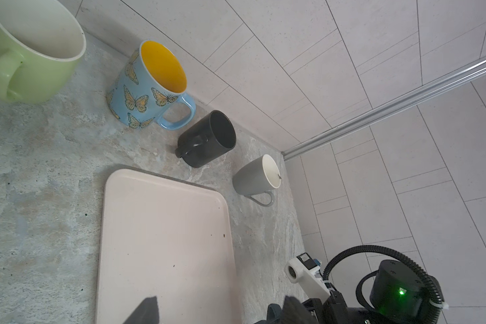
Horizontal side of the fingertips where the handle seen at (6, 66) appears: left
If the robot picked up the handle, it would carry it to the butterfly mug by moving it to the right in the frame.
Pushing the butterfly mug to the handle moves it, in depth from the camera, closer
